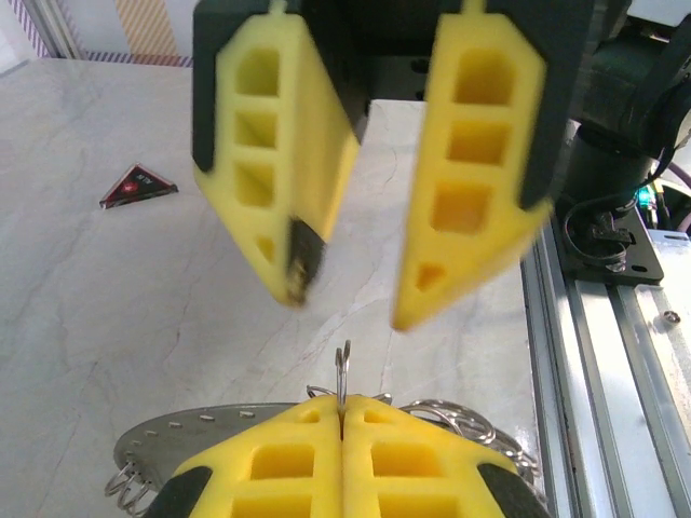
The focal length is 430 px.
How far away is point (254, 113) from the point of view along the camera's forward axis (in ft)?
0.30

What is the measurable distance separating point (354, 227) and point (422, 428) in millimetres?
300

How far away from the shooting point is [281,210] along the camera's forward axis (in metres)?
0.09

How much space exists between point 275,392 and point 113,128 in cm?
40.9

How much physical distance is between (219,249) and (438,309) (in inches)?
11.41

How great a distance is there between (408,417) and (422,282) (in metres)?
0.03

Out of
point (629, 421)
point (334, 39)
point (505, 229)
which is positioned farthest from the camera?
point (629, 421)

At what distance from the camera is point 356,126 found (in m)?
0.13

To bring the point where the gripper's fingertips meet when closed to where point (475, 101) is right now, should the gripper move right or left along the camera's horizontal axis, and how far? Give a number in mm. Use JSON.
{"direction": "right", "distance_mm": 27}

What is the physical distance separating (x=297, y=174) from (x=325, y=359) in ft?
0.67

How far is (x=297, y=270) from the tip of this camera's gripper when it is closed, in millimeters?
35

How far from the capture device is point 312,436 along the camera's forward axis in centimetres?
7.3

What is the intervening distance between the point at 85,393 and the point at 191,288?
0.10 metres

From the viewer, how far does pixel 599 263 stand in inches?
12.36

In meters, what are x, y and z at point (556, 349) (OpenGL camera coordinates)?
(0.145, -0.059, -0.280)

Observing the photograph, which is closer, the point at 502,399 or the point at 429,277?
the point at 429,277

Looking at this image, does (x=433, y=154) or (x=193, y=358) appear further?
(x=193, y=358)

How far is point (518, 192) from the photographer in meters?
0.08

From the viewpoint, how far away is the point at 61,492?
0.22 meters

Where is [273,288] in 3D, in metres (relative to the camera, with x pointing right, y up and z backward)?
(-0.015, -0.006, -0.095)

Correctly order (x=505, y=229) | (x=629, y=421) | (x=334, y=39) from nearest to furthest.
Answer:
(x=505, y=229) → (x=334, y=39) → (x=629, y=421)

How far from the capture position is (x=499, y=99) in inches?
3.34

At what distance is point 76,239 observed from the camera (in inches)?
14.32

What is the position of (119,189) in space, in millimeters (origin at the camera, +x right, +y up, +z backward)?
(-210, 68, -402)

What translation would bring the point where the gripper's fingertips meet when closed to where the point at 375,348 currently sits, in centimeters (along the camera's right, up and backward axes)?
(2.3, -2.3, -19.0)

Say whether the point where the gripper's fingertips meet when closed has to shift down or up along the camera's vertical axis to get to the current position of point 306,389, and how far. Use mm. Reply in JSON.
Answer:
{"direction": "down", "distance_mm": 44}

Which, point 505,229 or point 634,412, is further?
point 634,412
